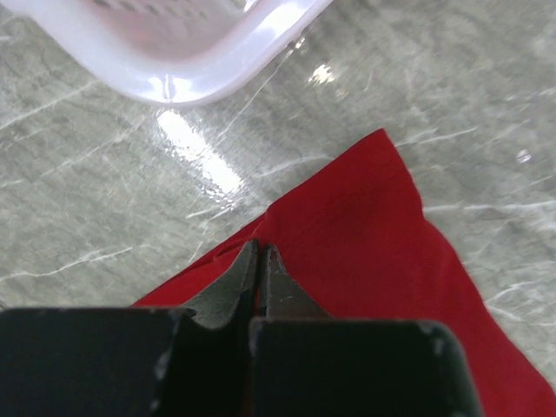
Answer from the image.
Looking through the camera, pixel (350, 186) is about 21.1cm away.
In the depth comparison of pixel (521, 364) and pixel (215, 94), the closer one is pixel (215, 94).
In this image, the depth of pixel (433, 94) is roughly 19.3cm.
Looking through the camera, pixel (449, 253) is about 21.8cm away.
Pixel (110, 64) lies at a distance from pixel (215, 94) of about 3.3cm.
